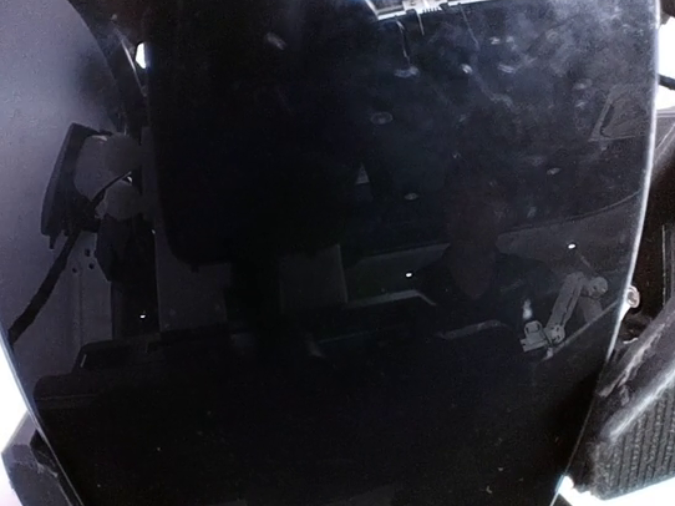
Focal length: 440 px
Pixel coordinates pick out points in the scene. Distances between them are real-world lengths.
Prompt: How distant is point (453, 51) from point (16, 408)? A rough figure will do.
Response: about 267 millimetres

Prompt: Point (552, 304) is how far from the camera? A rough figure will do.
Response: about 49 millimetres

Prompt: I'd like to know which is nearer the camera: point (453, 51) or point (16, 408).
Response: point (453, 51)

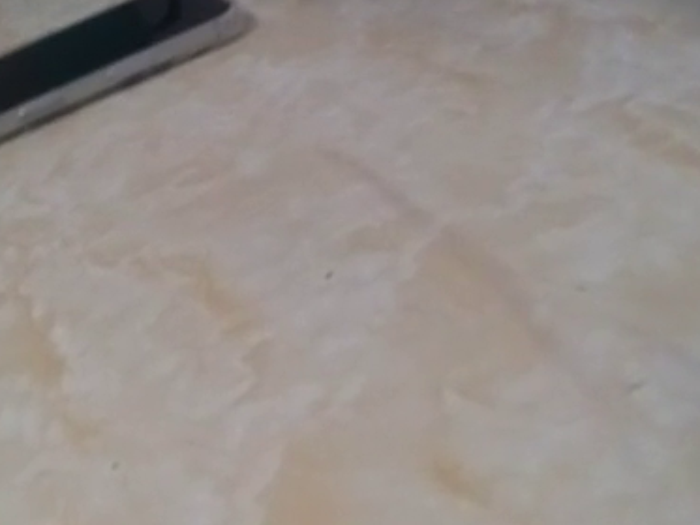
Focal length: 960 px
Prompt: How distant is point (45, 184) from point (451, 488)? A rough figure will do.
Response: about 206 millimetres

Prompt: Point (45, 184) is how far from the camera? A rough figure will do.
Response: about 340 millimetres

Prompt: I'd like to know which is nearer the camera: point (404, 12) or point (76, 329).
Response: point (76, 329)

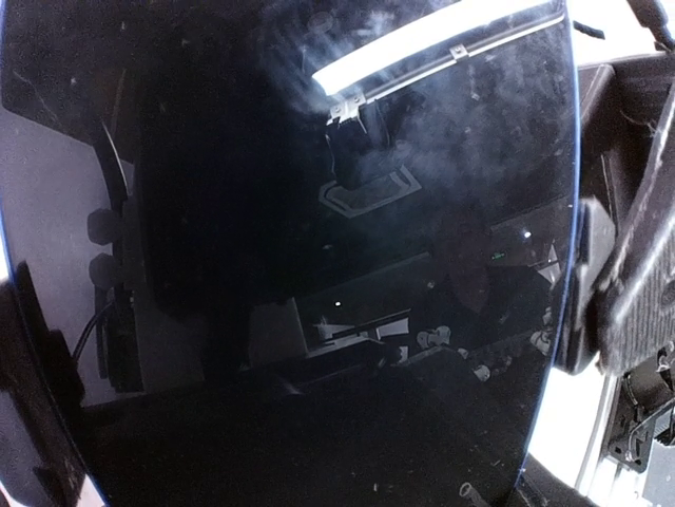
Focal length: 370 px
Prompt: How distant is point (557, 409) from point (542, 455)? A rough figure will do.
Response: about 54 millimetres

Prompt: Point (542, 455) is how far from the camera? A rough figure will do.
Response: about 281 millimetres

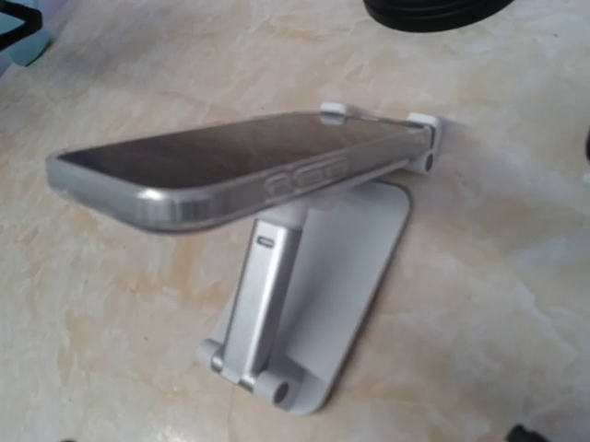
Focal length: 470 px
Prompt: How distant is point (206, 41) from point (305, 56)? A rough figure will do.
Response: about 111 millimetres

Prompt: Point (305, 56) is how far from the camera? A rough figure will do.
Response: about 300 millimetres

